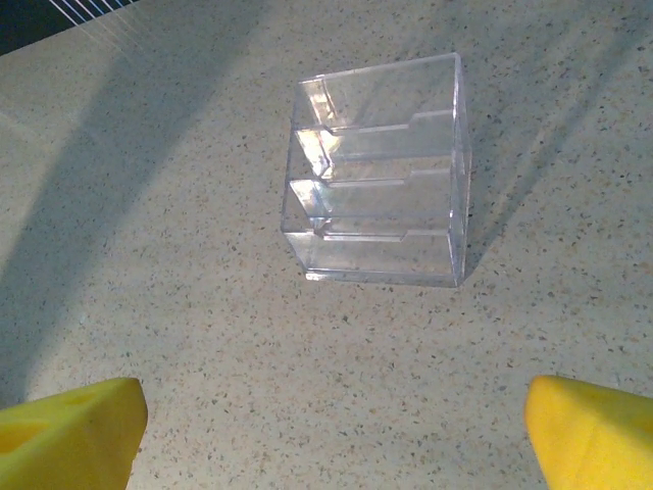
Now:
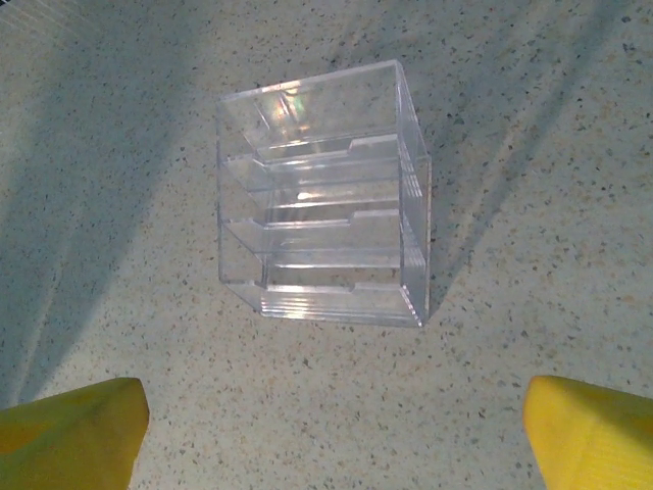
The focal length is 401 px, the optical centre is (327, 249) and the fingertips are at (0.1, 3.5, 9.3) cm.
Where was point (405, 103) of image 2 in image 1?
[460, 87]
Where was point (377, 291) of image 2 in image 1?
[426, 237]
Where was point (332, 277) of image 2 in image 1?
[383, 229]
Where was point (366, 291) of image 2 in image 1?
[416, 237]
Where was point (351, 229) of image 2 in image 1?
[405, 188]
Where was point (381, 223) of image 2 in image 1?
[433, 180]
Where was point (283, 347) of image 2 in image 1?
[324, 305]
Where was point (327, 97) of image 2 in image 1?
[393, 82]
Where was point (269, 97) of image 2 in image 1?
[343, 80]
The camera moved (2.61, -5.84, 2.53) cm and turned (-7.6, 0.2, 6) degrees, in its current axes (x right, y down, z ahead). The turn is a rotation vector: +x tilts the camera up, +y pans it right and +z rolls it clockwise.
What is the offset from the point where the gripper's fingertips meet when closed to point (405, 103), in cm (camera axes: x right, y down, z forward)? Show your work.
Same point in image 1: (460, 87)
Lens distortion: small
Without the rotation = (460, 87) rotated by (7.6, -0.2, -6) degrees = (446, 7)
Parallax in y = 7 − 103 = -96 px
Pixels from centre = 7 − 249 = -242 px
Depth = (focal length × move down − pixels from centre × move ahead) / parallax = (401 × (-5.84) − (-242) × 2.53) / (-96) = (-2341.84 − (-612.26)) / (-96) = -1729.58 / (-96) = 18.0 cm
Right of the camera = (x − centre x) × depth / focal length = (405 − 327) × 18.0 / 401 = 3.5 cm
Down from the camera = (y − centre y) × depth / focal length = (103 − 249) × 18.0 / 401 = -6.6 cm
Offset = (right, down, depth) − fingertips = (3.5, -6.6, 18.0) − (0.1, 3.5, 9.3) = (3.4, -10.1, 8.7) cm
Would closing now pinch that exact spot? no
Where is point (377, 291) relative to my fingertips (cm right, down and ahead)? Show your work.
Same point in image 1: (426, 237)
Lens distortion: small
Without the rotation = (426, 237) rotated by (7.6, -0.2, -6) degrees = (421, 173)
Parallax in y = 173 − 291 = -118 px
Pixels from centre = 173 − 249 = -76 px
Depth = (focal length × move down − pixels from centre × move ahead) / parallax = (401 × (-5.84) − (-76) × 2.53) / (-118) = (-2341.84 − (-192.28)) / (-118) = -2149.56 / (-118) = 18.2 cm
Right of the camera = (x − centre x) × depth / focal length = (377 − 327) × 18.2 / 401 = 2.3 cm
Down from the camera = (y − centre y) × depth / focal length = (291 − 249) × 18.2 / 401 = 1.9 cm
Offset = (right, down, depth) − fingertips = (2.3, 1.9, 18.2) − (0.1, 3.5, 9.3) = (2.2, -1.6, 8.9) cm
Would closing now pinch that exact spot? no
